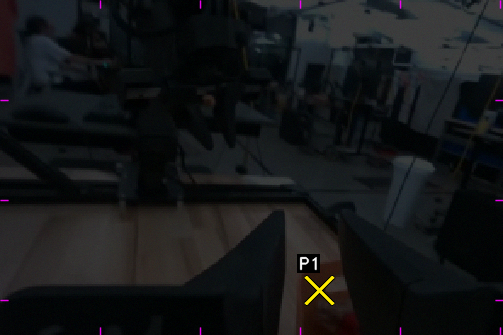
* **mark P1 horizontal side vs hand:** right
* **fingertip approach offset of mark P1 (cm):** 16.0
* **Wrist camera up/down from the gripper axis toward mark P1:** down
